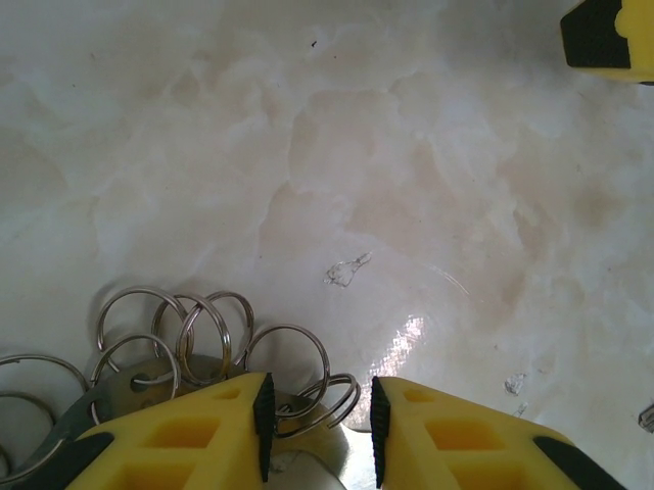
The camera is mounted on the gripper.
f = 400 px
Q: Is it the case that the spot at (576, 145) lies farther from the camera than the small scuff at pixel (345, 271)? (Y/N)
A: Y
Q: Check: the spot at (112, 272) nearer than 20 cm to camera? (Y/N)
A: Y
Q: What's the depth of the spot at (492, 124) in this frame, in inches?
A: 5.9 in
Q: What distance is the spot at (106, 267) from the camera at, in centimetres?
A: 9.6 cm
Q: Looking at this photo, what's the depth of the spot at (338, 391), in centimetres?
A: 11.2 cm
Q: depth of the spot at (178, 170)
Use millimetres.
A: 105 mm
